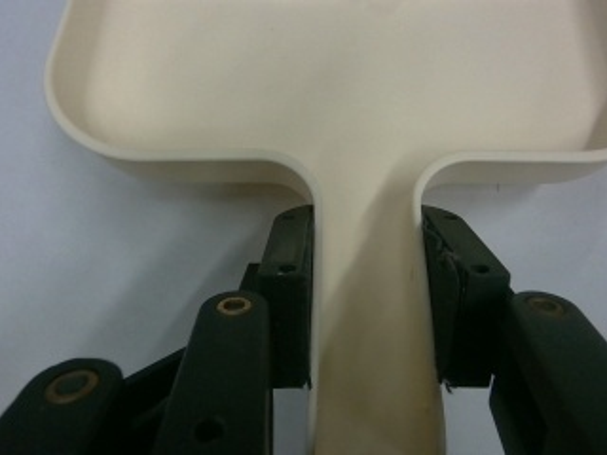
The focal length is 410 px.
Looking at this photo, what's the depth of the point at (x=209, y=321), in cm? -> I'd estimate 6.6 centimeters.
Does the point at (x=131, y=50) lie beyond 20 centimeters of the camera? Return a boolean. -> false
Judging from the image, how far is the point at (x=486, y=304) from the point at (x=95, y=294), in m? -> Around 0.120 meters, point to point.
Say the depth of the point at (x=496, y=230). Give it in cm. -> Estimated at 13.6 centimeters.
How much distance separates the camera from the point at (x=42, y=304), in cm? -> Approximately 13.8 centimeters.
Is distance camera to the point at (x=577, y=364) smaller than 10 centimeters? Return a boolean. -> true
